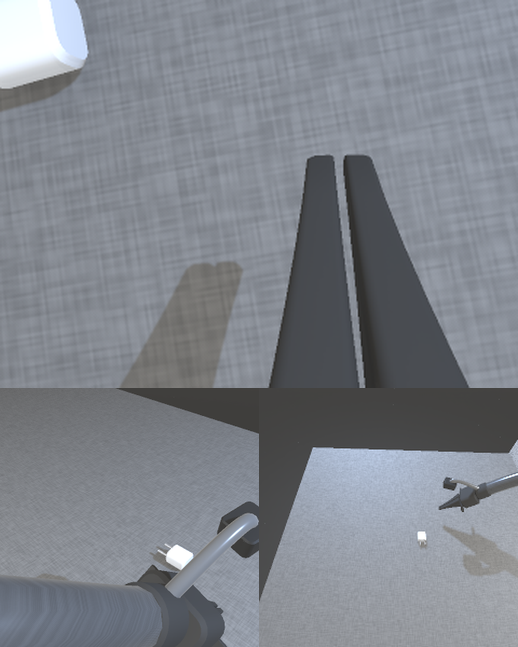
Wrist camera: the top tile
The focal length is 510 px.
the plug at pixel (18, 36) lateral offset from jaws: left 10.5cm
forward reach from the gripper tips to the plug at pixel (18, 36): 6.5cm
